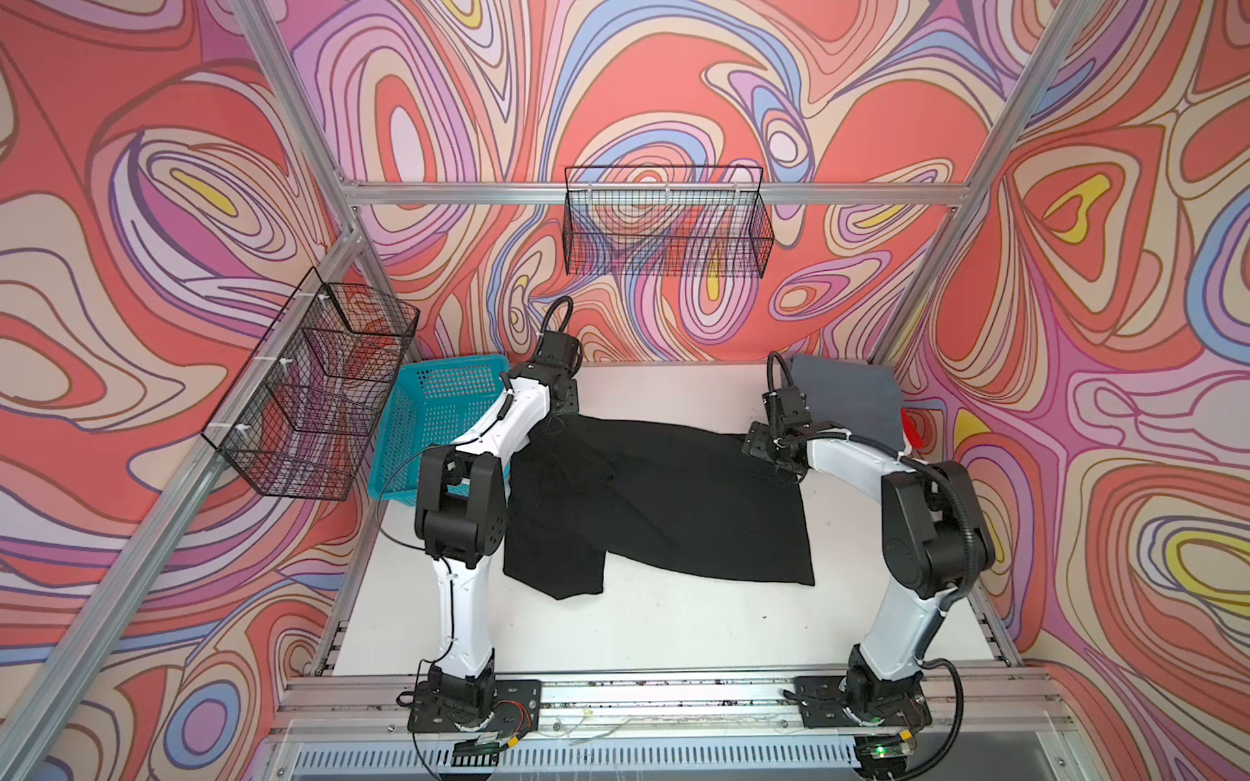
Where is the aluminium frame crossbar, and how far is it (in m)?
(354, 194), 0.911 m
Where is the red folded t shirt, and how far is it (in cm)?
(916, 440), 105.8 cm
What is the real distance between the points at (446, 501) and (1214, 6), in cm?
106.1
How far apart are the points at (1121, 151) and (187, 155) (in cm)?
125.3
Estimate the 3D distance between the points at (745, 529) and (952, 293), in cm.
70.2
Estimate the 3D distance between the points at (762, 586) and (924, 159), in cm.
86.5
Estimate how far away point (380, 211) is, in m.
0.979
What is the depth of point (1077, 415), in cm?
71.4
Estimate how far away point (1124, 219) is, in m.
0.651
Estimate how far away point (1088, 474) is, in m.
0.697
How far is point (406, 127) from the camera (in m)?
0.858
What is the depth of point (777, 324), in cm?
120.7
